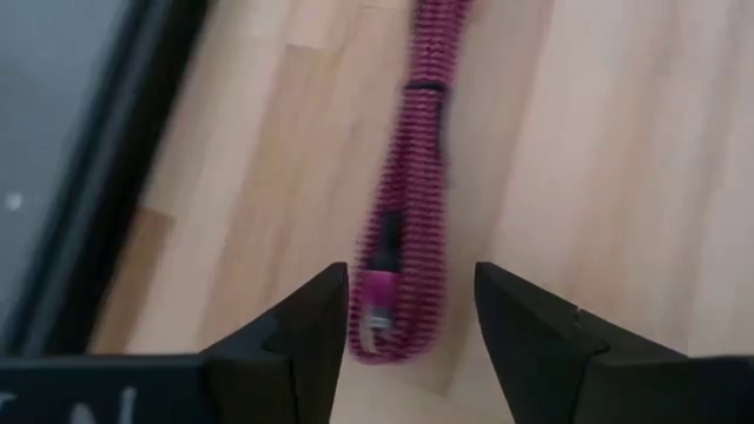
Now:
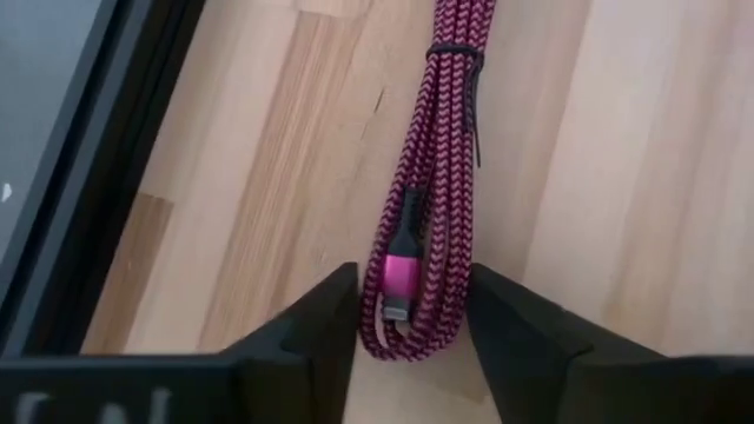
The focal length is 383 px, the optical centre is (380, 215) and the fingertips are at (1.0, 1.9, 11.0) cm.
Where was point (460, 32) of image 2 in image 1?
[432, 70]
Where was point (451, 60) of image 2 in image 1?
[425, 96]
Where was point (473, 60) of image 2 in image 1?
[443, 95]
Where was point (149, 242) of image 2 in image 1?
[152, 253]
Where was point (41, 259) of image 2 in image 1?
[57, 269]
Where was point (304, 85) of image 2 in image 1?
[291, 111]
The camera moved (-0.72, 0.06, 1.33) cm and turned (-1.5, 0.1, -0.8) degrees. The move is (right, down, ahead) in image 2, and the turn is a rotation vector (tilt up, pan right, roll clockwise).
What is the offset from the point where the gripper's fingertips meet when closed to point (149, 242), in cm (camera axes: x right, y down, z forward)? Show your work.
In image 1: (152, 253)
Lens distortion: small
Without the rotation = (152, 253) rotated by (1.5, -0.1, 0.8) degrees = (151, 240)
Parallax in x = 151 - 149 = 2 px, too small to triangulate
Depth by eye ~ 12.5 cm
Right of the camera = (x - centre x) * depth / focal length = (149 - 380) * 12.5 / 383 = -7.5 cm
Down from the camera = (y - centre y) * depth / focal length = (242 - 215) * 12.5 / 383 = 0.9 cm
From the fingertips = (right, down, depth) - fingertips = (-7.5, 0.9, 12.5) - (1.0, 1.9, 11.0) = (-8.5, -1.0, 1.5) cm
Between the fingers? no
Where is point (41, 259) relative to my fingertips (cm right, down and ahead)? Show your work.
In image 1: (57, 269)
Lens distortion: small
Without the rotation = (57, 269) rotated by (1.5, -0.1, 0.8) degrees = (56, 254)
Parallax in x = 56 - 41 = 15 px
Pixels from centre = 56 - 380 = -324 px
Depth = (focal length * move right - pixels from centre * move ahead) / parallax = (383 * (-0.72) - (-324) * 1.33) / 15 = (-275.76 - (-430.92)) / 15 = 155.16 / 15 = 10.3 cm
Right of the camera = (x - centre x) * depth / focal length = (41 - 380) * 10.3 / 383 = -9.1 cm
Down from the camera = (y - centre y) * depth / focal length = (259 - 215) * 10.3 / 383 = 1.2 cm
From the fingertips = (right, down, depth) - fingertips = (-9.1, 1.2, 10.3) - (1.0, 1.9, 11.0) = (-10.1, -0.7, -0.7) cm
Between the fingers? no
